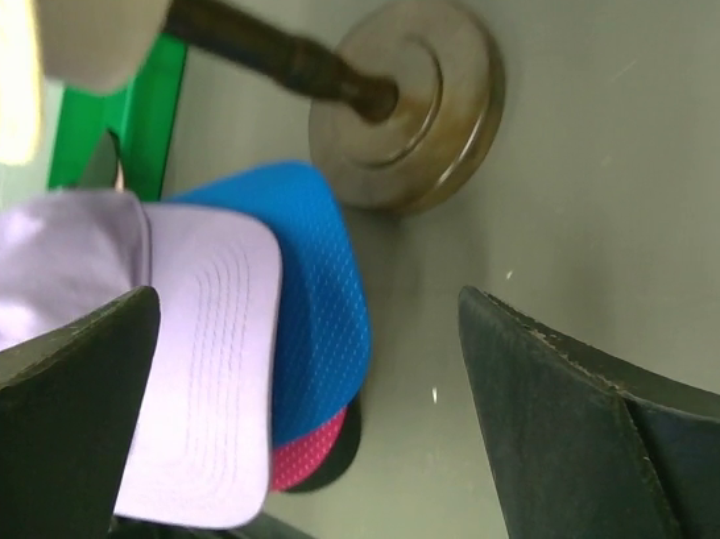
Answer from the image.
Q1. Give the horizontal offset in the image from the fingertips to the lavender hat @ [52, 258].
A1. Left by 12.7 cm

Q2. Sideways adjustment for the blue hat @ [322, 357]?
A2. Right by 0.5 cm

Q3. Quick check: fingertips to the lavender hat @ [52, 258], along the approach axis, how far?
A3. 6.9 cm

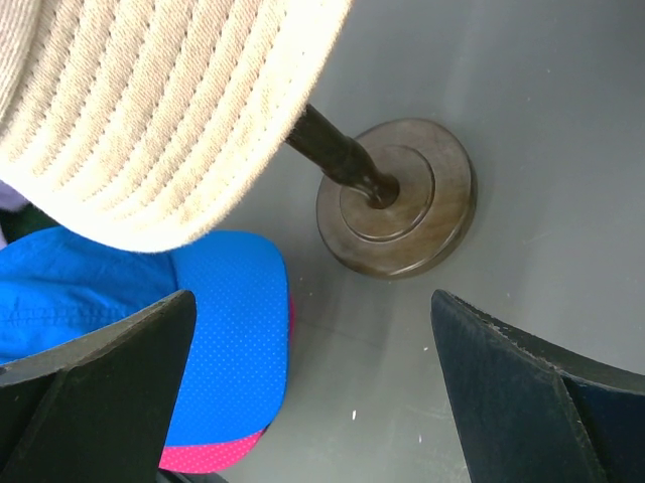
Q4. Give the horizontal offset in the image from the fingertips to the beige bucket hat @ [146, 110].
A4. Left by 4.4 cm

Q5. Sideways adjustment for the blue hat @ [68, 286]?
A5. Left by 16.1 cm

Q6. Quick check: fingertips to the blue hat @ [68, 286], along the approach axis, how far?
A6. 6.3 cm

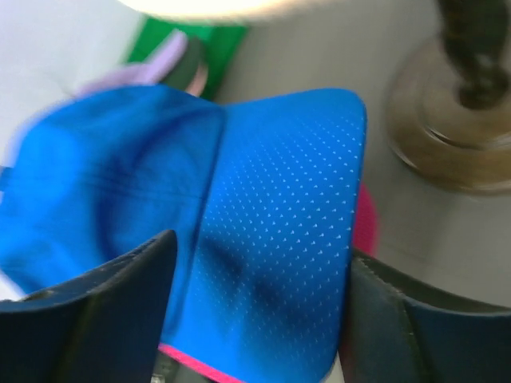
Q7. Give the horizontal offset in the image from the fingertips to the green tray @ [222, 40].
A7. Left by 4.3 cm

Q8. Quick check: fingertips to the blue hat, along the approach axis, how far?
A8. 1.4 cm

